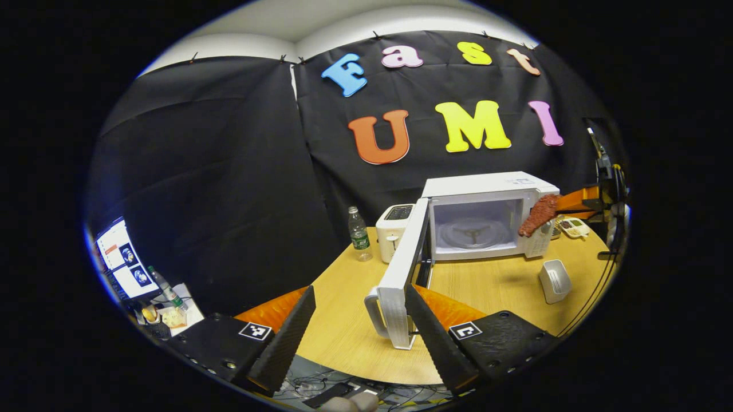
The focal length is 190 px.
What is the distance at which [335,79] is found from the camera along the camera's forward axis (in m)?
0.762

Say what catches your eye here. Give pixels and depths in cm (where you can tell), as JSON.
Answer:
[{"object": "round wooden table", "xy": [492, 286], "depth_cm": 34.7}, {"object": "white toaster", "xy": [393, 222], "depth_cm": 54.4}, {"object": "white microwave", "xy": [486, 215]}, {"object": "water bottle", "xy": [359, 233]}, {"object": "monitor", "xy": [122, 266]}, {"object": "empty white dish", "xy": [554, 280]}]

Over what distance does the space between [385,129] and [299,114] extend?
477mm

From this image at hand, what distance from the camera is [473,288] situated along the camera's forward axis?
1.214 ft

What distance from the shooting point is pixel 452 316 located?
84mm

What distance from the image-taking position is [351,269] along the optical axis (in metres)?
0.583

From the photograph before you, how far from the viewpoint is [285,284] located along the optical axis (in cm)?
83.4

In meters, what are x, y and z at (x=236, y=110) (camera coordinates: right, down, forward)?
(-0.607, -0.531, 0.595)

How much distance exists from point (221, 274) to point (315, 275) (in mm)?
527

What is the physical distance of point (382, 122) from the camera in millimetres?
800

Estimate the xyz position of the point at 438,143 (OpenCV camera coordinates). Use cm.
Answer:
(35.2, -34.8, 76.2)

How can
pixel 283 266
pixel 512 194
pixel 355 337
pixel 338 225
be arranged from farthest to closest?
pixel 338 225
pixel 283 266
pixel 512 194
pixel 355 337

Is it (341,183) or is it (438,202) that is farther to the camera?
(341,183)

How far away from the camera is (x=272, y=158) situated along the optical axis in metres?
0.764

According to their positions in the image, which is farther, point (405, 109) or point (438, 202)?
point (405, 109)

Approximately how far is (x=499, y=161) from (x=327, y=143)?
0.869 meters

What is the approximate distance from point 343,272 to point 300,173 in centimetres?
58.9

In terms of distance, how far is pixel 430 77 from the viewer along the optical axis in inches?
25.19
